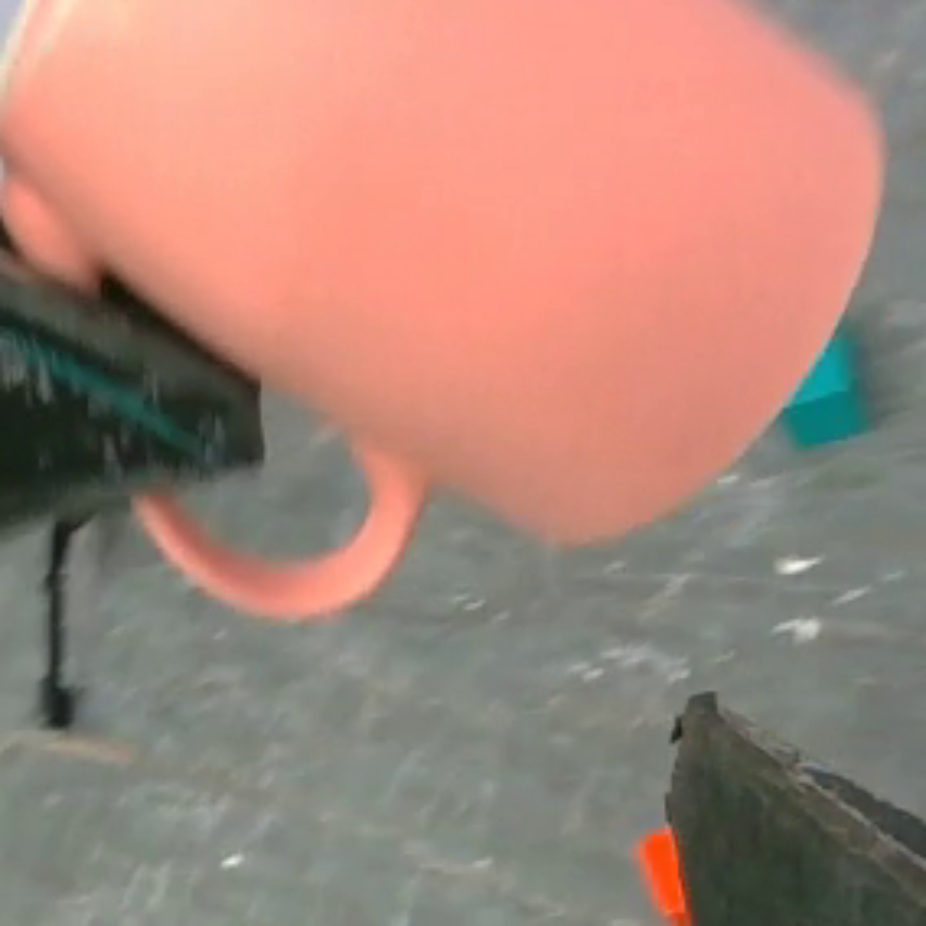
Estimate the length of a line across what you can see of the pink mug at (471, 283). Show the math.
Physical size ~ 10.7 cm
Endpoints: (25, 9), (744, 451)
Size in pixels = sqrt((744 - 25)**2 + (451 - 9)**2) = 844 px
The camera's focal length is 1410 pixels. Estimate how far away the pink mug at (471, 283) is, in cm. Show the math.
Depth = focal length * physical size / size in pixels = 1410 * 10.7 / 844 = 17.9 cm
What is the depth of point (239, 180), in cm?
16.9
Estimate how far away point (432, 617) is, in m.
0.538
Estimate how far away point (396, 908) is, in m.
0.480
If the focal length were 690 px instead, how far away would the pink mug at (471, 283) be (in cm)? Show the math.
Depth = focal length * physical size / size in pixels = 690 * 10.7 / 844 = 8.7 cm
